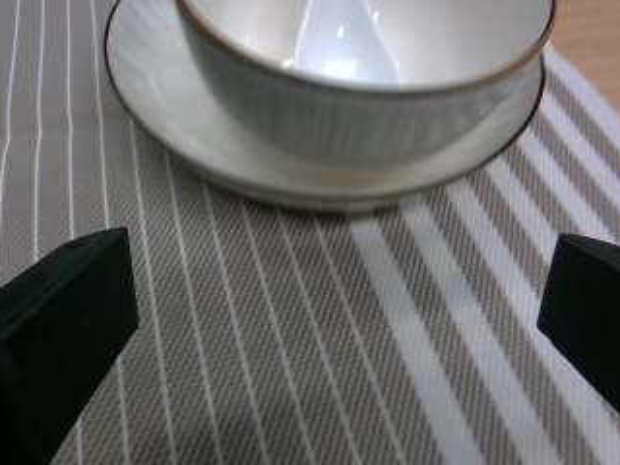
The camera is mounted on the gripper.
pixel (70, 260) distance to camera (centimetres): 7.2
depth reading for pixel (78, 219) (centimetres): 15.8
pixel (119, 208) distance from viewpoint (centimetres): 16.2
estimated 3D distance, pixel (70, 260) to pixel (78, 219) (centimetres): 9.9
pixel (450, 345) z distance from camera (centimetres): 14.4
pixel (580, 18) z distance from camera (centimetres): 25.2
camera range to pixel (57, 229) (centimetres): 15.5
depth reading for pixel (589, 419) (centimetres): 13.5
